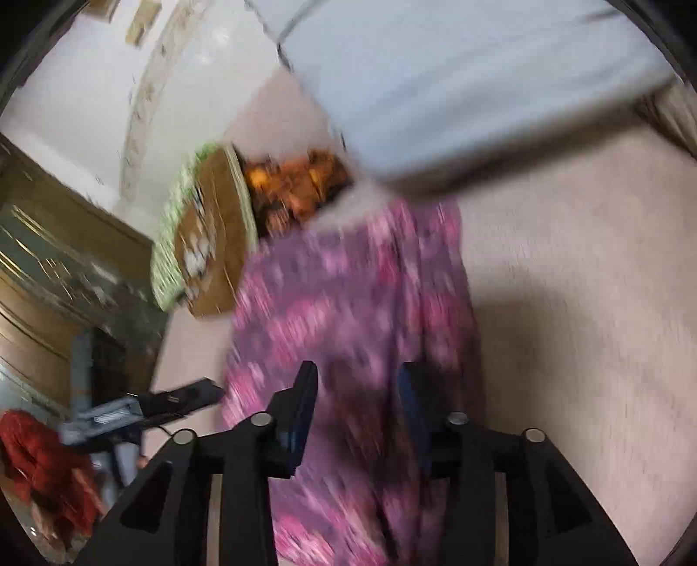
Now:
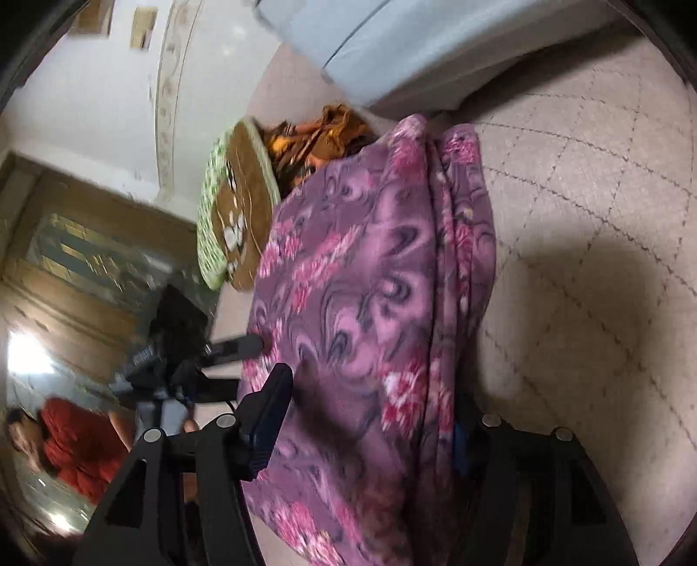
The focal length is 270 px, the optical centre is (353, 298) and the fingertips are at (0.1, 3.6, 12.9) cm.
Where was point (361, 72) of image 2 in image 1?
[375, 148]
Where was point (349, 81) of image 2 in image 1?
[365, 152]
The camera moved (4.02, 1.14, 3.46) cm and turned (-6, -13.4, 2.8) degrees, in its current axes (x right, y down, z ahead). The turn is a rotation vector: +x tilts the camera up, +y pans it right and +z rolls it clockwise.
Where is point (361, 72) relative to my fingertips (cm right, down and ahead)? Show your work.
Same point in image 1: (375, 148)
Lens distortion: noticeable, but triangulation still works here
Without the rotation = (375, 148) rotated by (6, 13.4, -2.8) degrees = (436, 97)
Shift in x = 436 − 361 = 75 px
Pixels from centre = 436 − 353 = 83 px
Depth = (focal length × move right − pixels from centre × move ahead) / shift = (270 × 4.02 − 83 × 3.46) / 75 = (1085.4 − 287.18) / 75 = 798.22 / 75 = 10.6 cm
Right of the camera ≈ 0.4 cm
Down from the camera ≈ -12.1 cm
From the fingertips = (right, down, depth) − fingertips = (0.4, -12.1, 10.6) − (0.1, 3.6, 12.9) = (0.3, -15.7, -2.3) cm
Between the fingers? no
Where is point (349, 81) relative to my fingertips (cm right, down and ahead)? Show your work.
Same point in image 1: (365, 152)
Lens distortion: noticeable, but triangulation still works here
Without the rotation = (365, 152) rotated by (6, 13.4, -2.8) degrees = (424, 104)
Shift in x = 424 − 349 = 75 px
Pixels from centre = 424 − 353 = 71 px
Depth = (focal length × move right − pixels from centre × move ahead) / shift = (270 × 4.02 − 71 × 3.46) / 75 = (1085.4 − 245.66) / 75 = 839.74 / 75 = 11.2 cm
Right of the camera ≈ -0.2 cm
Down from the camera ≈ -11.9 cm
From the fingertips = (right, down, depth) − fingertips = (-0.2, -11.9, 11.2) − (0.1, 3.6, 12.9) = (-0.3, -15.5, -1.7) cm
Between the fingers? no
